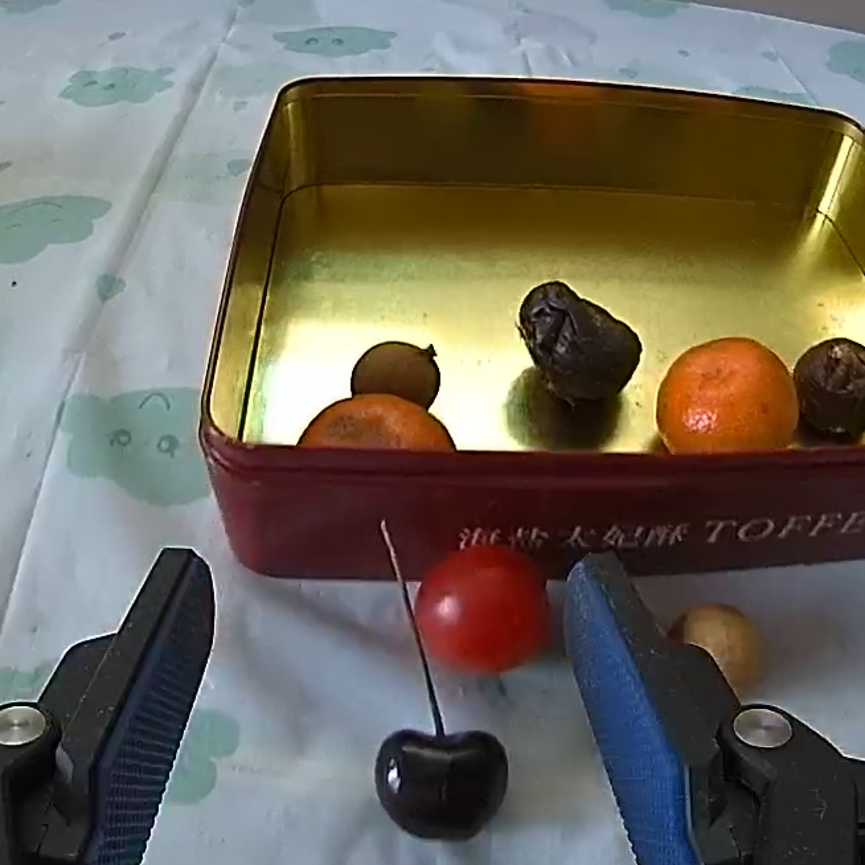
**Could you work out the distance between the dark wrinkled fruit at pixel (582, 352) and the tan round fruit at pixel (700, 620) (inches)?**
Roughly 3.3 in in a straight line.

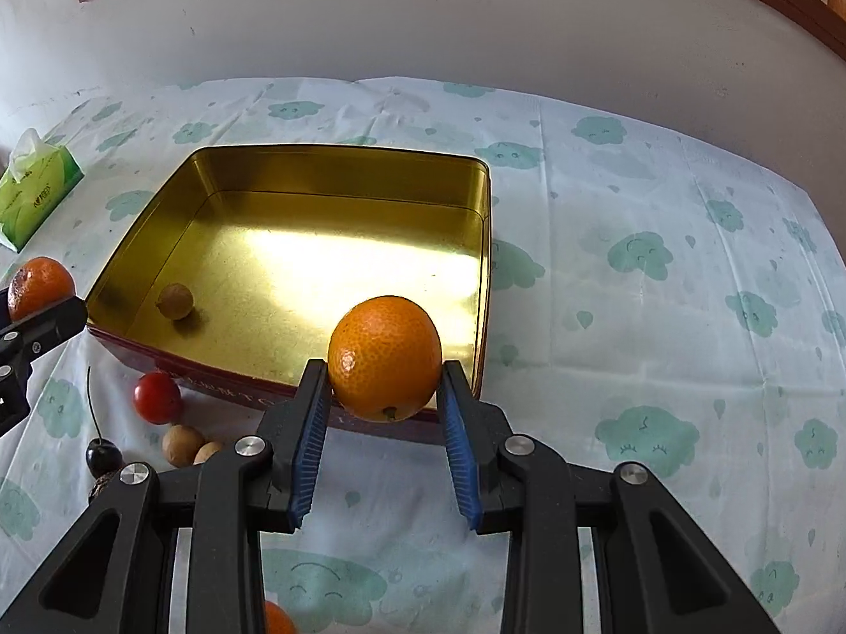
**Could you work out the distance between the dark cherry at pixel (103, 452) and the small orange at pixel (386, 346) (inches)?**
Roughly 7.4 in in a straight line.

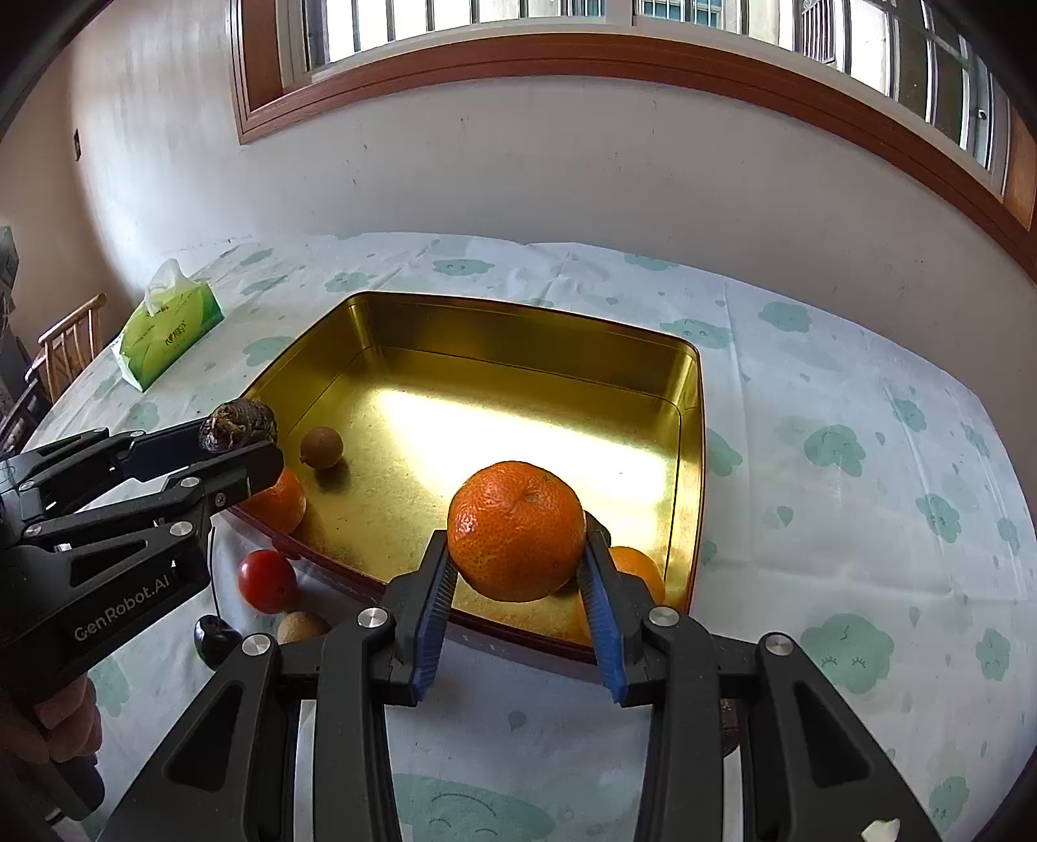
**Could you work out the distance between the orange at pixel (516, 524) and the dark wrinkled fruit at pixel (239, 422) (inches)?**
Roughly 4.7 in in a straight line.

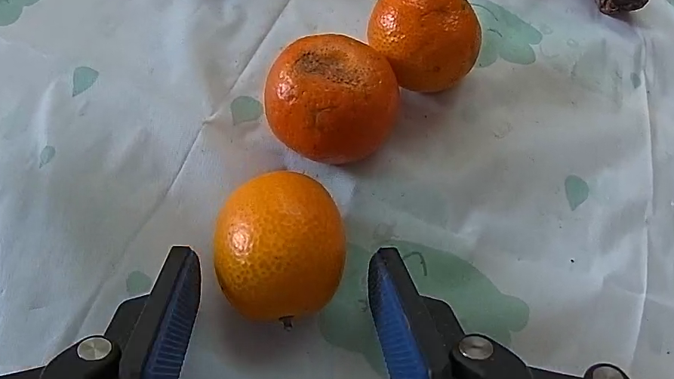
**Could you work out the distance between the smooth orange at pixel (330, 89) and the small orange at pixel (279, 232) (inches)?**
Roughly 1.8 in in a straight line.

